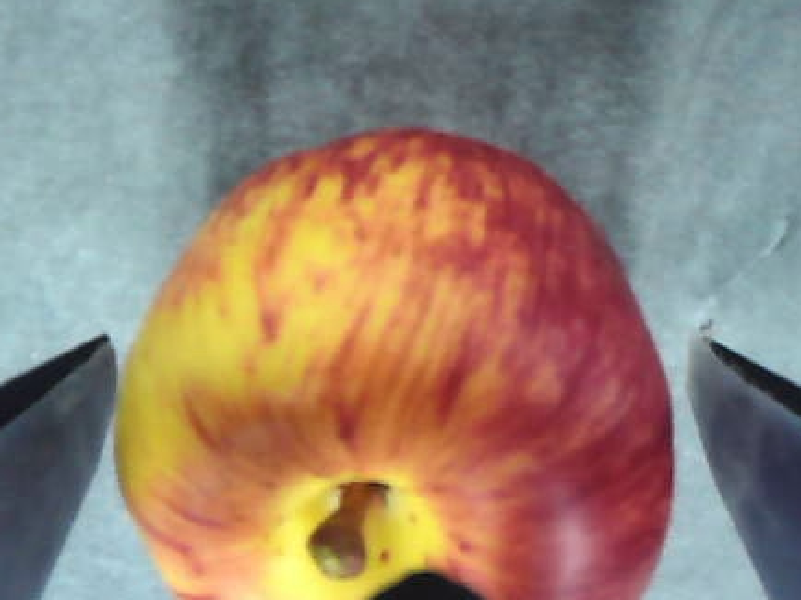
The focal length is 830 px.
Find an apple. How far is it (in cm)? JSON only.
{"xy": [392, 372], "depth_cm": 8.5}
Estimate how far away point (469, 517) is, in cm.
8.9
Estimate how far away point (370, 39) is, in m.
0.139
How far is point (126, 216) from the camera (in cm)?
15.4
